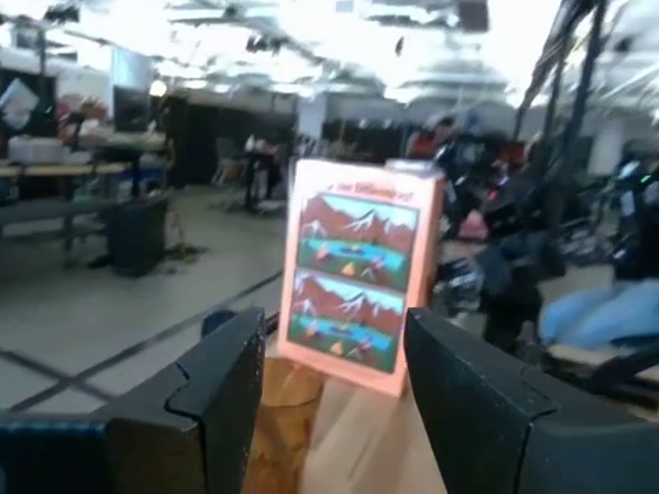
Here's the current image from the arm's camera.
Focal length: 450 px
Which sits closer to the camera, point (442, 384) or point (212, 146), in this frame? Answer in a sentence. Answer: It's point (442, 384).
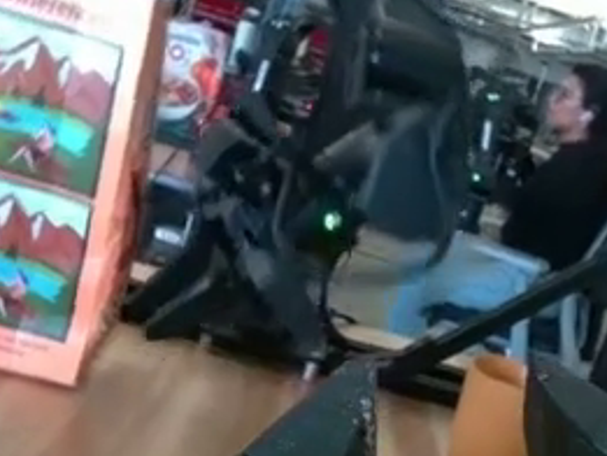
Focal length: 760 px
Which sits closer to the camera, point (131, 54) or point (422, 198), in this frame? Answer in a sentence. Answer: It's point (422, 198).
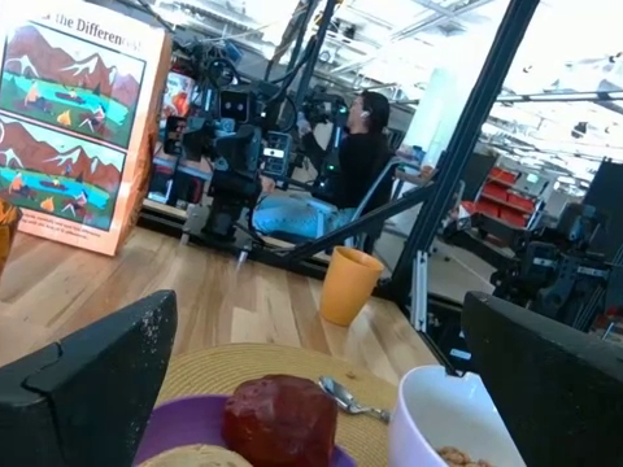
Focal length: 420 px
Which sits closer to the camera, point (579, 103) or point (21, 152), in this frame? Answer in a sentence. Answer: It's point (21, 152).
